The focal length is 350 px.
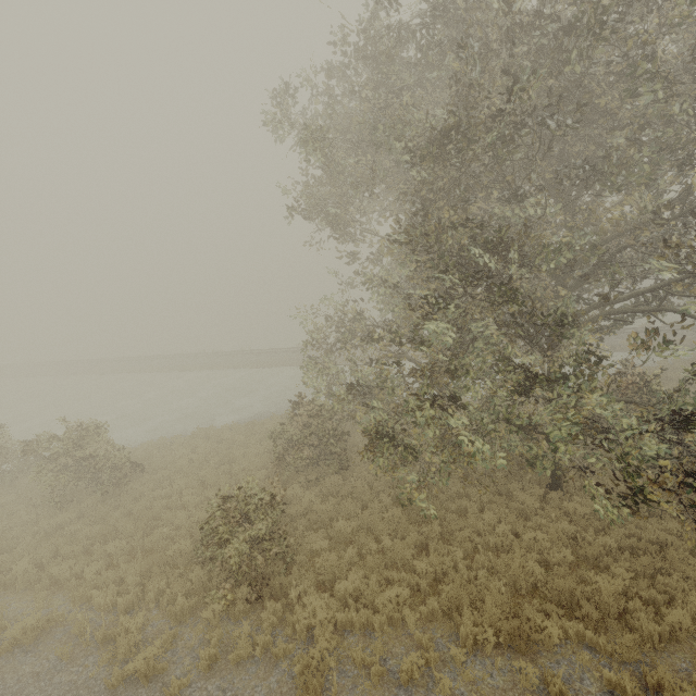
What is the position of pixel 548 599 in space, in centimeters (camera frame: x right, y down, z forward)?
(458, 575, 795)

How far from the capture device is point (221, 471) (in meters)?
14.5

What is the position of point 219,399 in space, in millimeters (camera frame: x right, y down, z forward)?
(-9559, 3832, 25812)

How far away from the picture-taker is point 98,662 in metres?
7.45

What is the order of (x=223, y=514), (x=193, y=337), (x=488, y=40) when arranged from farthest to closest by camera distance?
1. (x=193, y=337)
2. (x=223, y=514)
3. (x=488, y=40)

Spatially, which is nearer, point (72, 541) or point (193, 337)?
point (72, 541)

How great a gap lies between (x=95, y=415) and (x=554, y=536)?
2863 centimetres

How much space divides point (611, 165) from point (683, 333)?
97.2ft

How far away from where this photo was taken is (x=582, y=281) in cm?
964

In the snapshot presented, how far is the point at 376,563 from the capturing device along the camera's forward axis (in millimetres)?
9055

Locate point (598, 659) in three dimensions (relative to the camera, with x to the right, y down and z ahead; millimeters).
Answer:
(4738, 5889, 6578)

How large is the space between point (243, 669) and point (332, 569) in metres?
2.75

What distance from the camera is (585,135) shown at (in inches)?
332

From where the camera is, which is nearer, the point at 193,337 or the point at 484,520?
the point at 484,520

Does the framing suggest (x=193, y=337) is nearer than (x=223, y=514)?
No

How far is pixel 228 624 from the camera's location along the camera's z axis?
807cm

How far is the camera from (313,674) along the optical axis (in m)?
6.86

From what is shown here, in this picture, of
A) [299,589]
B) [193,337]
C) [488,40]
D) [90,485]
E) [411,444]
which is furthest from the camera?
[193,337]

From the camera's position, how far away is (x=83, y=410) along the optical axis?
87.9 ft

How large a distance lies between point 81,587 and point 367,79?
15743 mm

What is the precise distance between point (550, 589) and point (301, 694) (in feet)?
18.2
